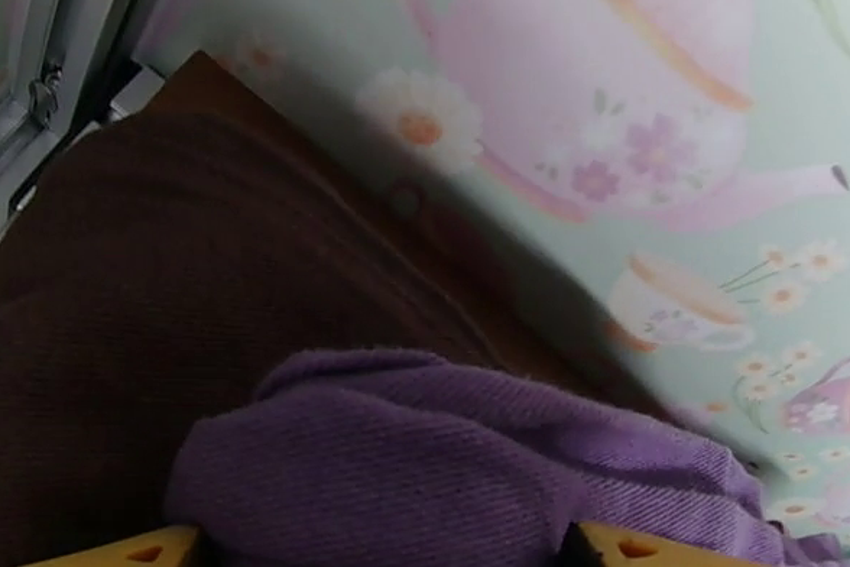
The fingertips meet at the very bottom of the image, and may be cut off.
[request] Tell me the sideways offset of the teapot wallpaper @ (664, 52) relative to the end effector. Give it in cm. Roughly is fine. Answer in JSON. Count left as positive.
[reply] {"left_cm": -6}
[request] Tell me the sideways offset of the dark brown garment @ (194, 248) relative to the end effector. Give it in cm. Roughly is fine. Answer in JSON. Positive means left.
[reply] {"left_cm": 4}
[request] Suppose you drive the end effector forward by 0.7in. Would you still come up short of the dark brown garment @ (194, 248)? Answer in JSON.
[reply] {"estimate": true}
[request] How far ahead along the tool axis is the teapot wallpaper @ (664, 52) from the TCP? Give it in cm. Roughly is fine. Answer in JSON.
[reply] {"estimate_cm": 7}
